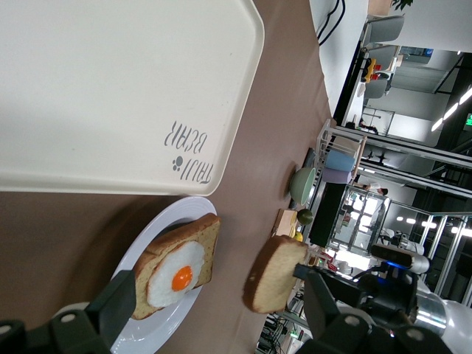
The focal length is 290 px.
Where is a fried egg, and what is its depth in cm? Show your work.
Position in the image: (174, 276)
Endpoints: (148, 302), (203, 248)
Apparent size = sqrt((203 - 148)^2 + (302 - 248)^2) = 77 px
Real size ≈ 9.1 cm
Depth = focal length * real size / apparent size = 290 * 9.1 / 77 = 34.3 cm
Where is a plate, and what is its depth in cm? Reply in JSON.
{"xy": [144, 335], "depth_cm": 35.6}
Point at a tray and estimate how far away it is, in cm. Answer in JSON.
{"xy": [123, 94], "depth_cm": 24.7}
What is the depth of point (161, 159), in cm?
32.0
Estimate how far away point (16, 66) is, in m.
0.171
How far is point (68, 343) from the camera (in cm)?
8.9
